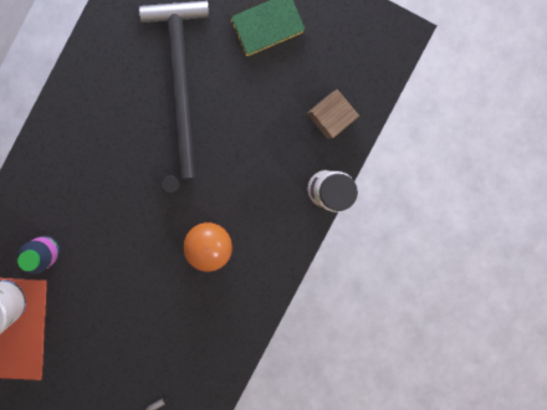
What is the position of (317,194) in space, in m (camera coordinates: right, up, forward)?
(0.066, 0.016, 1.173)

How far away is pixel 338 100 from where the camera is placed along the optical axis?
1219 mm

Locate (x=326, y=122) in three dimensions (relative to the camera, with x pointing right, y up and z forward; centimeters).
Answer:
(8.3, 13.1, 121.9)

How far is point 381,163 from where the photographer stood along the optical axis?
6.665ft

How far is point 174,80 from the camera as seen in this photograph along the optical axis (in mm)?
1225

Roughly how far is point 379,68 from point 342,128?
0.442ft

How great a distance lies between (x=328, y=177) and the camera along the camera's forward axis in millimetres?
1155

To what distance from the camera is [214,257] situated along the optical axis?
1202 mm

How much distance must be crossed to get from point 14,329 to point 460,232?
1269 mm

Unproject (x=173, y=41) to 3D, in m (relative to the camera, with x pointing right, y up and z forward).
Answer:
(-0.161, 0.264, 1.219)

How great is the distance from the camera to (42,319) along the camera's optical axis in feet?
3.832

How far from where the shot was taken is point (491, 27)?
2035 mm

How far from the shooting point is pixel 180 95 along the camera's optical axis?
1.225m

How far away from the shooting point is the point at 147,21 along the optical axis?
122.2 cm
